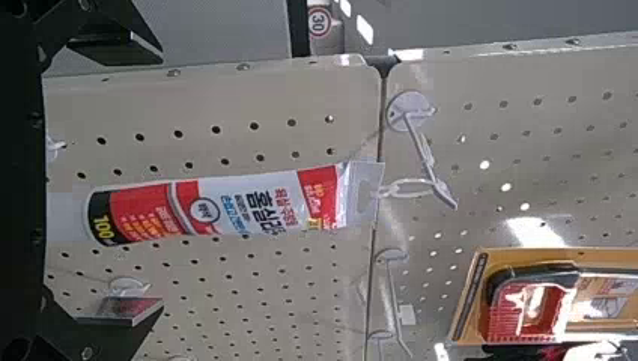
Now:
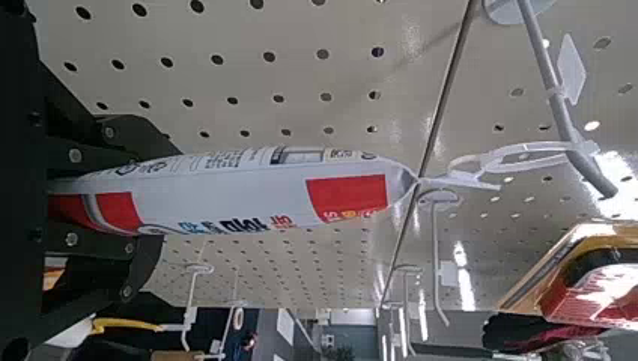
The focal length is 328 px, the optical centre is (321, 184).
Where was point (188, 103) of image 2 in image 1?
hidden
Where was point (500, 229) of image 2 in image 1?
[445, 282]
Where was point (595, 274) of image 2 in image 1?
[503, 290]
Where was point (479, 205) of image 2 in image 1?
[422, 260]
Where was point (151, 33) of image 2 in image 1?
[181, 144]
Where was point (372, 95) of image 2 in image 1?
hidden
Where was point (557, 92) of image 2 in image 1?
[426, 161]
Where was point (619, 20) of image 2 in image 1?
[465, 126]
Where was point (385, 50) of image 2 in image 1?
[335, 148]
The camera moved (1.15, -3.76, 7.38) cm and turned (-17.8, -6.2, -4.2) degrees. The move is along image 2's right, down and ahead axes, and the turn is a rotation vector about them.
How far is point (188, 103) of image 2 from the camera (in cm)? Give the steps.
Match in image 1: hidden, so can't triangulate
Estimated depth ≈ 20.5 cm
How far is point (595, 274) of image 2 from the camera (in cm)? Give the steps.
Match in image 1: (503, 290)
Lens distortion: small
Without the rotation = (503, 290) rotated by (17.8, 6.2, 4.2) degrees = (536, 202)
Shift in y = 202 - 274 = -72 px
Pixels from centre = 202 - 184 = 18 px
Depth = (focal length * move down - pixels from centre * move ahead) / shift = (328 * (-3.76) - 18 * 7.38) / (-72) = (-1233.28 - 132.84) / (-72) = -1366.12 / (-72) = 19.0 cm
